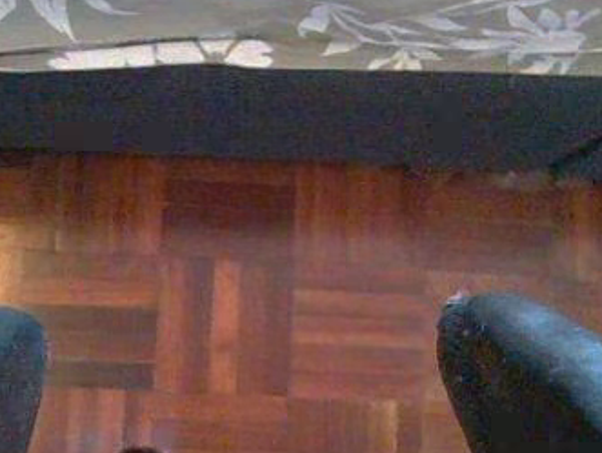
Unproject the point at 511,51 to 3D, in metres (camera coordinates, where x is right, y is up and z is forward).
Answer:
(0.133, 0.110, 0.490)

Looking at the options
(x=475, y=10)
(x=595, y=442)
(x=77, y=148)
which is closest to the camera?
(x=595, y=442)

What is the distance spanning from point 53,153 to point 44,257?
0.339ft

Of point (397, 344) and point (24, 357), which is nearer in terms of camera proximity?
point (24, 357)

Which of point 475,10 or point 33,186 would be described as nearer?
point 475,10

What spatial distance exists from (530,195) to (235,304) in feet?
1.045

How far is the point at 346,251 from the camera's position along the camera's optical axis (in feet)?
2.383

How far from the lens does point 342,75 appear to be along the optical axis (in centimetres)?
52.2

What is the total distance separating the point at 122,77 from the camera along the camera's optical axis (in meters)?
0.513

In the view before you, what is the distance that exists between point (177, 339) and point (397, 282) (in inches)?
8.80

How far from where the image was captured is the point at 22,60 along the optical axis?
1.598 feet

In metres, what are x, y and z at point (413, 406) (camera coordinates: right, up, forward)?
(0.108, -0.176, 0.708)

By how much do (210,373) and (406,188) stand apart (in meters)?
0.269

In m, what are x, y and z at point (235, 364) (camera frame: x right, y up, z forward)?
(-0.065, -0.134, 0.694)

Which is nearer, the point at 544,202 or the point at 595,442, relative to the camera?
the point at 595,442

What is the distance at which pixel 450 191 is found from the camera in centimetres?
75.2

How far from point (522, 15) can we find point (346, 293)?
1.120 ft

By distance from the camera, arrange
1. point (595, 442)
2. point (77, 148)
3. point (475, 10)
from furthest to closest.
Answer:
point (77, 148), point (475, 10), point (595, 442)

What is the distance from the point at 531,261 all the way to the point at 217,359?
0.332 m

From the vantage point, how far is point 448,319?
10.2 centimetres

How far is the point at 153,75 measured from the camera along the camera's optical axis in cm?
51.1

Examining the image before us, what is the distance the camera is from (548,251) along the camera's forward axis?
762 mm

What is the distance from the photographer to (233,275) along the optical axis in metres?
0.708
